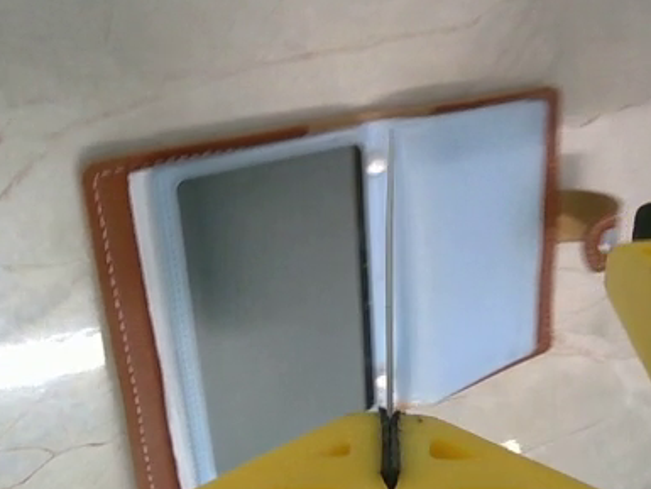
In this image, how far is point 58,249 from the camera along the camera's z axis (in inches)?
6.27

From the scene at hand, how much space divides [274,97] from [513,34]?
89 millimetres

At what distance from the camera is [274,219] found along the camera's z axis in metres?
0.173

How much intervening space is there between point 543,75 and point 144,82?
0.137m

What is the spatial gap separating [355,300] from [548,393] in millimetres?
131

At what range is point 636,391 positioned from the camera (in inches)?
12.62

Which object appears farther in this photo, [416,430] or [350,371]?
[350,371]

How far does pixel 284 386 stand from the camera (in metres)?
0.190

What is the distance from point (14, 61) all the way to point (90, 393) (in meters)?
0.082

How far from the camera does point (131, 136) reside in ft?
0.523

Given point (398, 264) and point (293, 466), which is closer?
point (293, 466)

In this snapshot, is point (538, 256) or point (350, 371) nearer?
point (350, 371)

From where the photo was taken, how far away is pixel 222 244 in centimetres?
16.7

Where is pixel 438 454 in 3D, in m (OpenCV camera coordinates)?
(0.014, 0.025, 0.079)

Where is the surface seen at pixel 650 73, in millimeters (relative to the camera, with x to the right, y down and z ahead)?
(132, -69, 254)

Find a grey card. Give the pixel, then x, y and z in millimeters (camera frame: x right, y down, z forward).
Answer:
[271,302], at (-14, 15, 179)

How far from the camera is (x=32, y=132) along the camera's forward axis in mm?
149

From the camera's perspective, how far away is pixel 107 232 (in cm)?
15.8
